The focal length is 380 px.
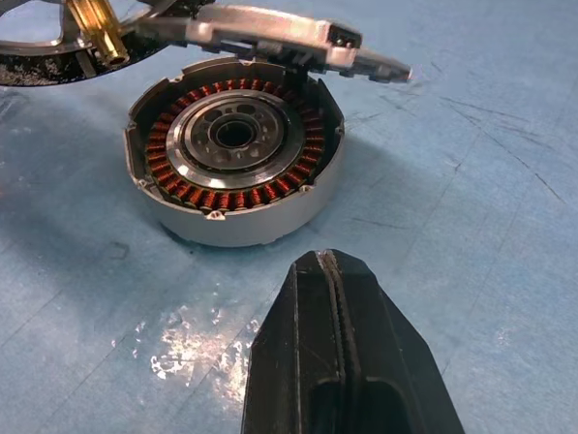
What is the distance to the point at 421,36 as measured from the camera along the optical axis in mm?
257

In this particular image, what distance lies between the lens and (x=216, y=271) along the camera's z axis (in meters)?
0.161

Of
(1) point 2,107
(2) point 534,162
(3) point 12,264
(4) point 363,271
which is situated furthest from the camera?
(1) point 2,107

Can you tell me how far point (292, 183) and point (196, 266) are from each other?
2.15 inches

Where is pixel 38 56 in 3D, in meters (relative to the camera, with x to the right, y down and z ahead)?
(-0.084, -0.054, 0.124)

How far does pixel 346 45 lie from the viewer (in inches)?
4.38

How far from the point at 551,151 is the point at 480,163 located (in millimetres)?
39

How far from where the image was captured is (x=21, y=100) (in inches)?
8.77

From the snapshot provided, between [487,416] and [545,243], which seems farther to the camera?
[545,243]

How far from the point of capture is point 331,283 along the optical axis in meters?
0.079

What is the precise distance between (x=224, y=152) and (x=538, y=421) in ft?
0.490

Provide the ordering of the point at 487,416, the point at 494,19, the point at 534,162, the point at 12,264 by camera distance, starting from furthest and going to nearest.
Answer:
the point at 494,19
the point at 534,162
the point at 12,264
the point at 487,416

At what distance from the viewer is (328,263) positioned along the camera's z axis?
87 millimetres

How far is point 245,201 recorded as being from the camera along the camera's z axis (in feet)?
0.488

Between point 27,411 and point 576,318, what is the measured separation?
0.207 m

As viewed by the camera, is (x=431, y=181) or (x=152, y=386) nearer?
(x=152, y=386)

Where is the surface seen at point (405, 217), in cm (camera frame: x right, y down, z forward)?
(5.3, 0.0, 17.5)

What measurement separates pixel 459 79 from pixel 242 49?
16.0 centimetres

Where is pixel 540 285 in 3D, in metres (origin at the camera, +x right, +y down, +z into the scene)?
(0.102, 0.028, 0.157)

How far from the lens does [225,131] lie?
0.166 m

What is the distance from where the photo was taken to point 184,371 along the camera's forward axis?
0.139 meters

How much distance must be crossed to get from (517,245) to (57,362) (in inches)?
7.60

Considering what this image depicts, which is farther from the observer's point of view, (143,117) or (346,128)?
(346,128)
